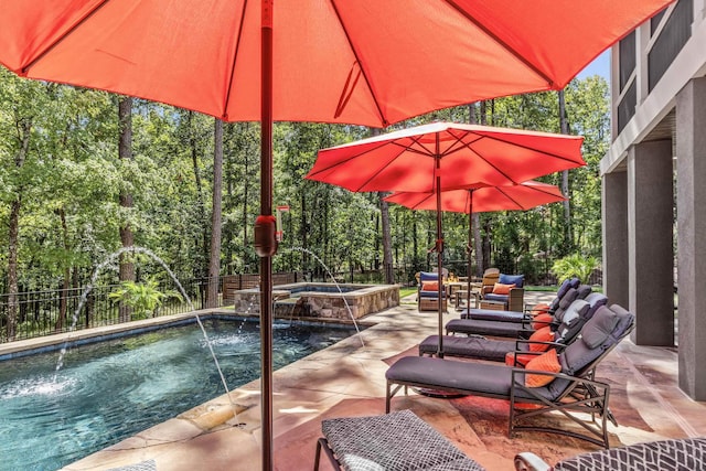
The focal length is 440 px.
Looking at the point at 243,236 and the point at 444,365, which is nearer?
the point at 444,365

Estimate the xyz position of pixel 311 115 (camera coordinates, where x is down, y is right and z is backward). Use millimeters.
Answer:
(-754, -259, -2766)

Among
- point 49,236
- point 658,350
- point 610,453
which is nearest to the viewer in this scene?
point 610,453

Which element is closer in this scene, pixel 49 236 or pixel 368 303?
pixel 368 303

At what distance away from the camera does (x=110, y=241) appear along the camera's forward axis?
12812mm

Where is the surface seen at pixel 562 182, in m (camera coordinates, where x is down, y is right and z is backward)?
(-2.66, 10.51, -22.17)

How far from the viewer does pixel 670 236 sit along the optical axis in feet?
21.8

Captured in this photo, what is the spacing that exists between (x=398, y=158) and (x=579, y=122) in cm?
2598

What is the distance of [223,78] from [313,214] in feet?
65.5

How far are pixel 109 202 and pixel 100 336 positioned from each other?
4.70 metres

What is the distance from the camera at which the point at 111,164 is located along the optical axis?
1141 centimetres

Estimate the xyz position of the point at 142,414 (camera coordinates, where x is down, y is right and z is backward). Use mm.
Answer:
(1962, -2307, -4840)

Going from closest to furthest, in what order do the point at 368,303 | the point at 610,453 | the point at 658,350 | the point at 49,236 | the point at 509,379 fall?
the point at 610,453 → the point at 509,379 → the point at 658,350 → the point at 368,303 → the point at 49,236

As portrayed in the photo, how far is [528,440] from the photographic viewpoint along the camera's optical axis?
3455 millimetres

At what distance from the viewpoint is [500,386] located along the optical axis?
11.8 ft

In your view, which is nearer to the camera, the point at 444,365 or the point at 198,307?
the point at 444,365

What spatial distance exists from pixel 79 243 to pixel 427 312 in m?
10.2

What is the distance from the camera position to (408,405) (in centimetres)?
421

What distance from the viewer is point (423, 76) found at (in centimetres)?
237

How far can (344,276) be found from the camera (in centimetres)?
2156

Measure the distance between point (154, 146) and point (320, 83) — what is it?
22466 mm

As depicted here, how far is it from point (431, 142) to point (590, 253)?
69.2 ft

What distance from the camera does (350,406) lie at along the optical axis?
4.17 m
